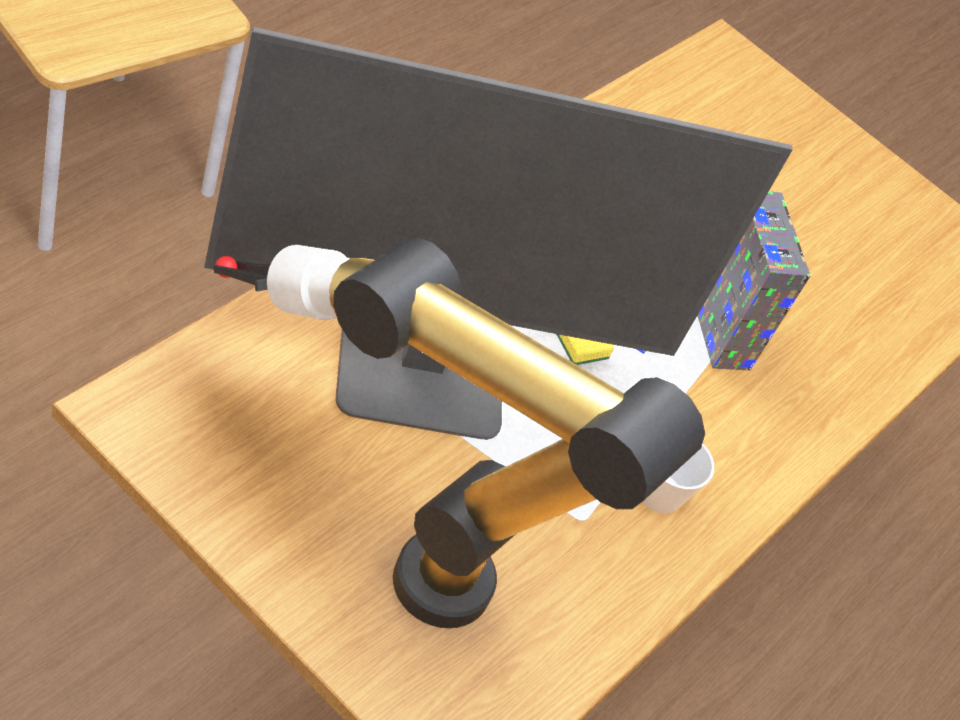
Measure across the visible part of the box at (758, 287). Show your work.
True size ≈ 22.9 cm
Edge pixels: (713, 367), (793, 226)
Size in pixels = √((793 - 713)² + (367 - 226)²) = 162 px
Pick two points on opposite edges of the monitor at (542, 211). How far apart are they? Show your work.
True size ≈ 60.5 cm
Edge pixels: (228, 147), (733, 251)
Size in pixels = √((733 - 228)² + (251 - 147)²) = 516 px
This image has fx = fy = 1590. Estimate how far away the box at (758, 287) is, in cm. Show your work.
Distance from the camera = focal length · true size / size in pixels = 1590 · 22.9 / 162 = 224.8 cm
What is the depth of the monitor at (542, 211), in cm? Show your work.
Distance from the camera = focal length · true size / size in pixels = 1590 · 60.5 / 516 = 186.4 cm
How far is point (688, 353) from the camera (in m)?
2.259
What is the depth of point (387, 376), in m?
2.073
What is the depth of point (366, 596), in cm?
187.3
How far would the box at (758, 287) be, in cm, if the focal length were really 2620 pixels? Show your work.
Distance from the camera = focal length · true size / size in pixels = 2620 · 22.9 / 162 = 370.4 cm
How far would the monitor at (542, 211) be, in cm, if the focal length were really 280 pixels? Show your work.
Distance from the camera = focal length · true size / size in pixels = 280 · 60.5 / 516 = 32.8 cm
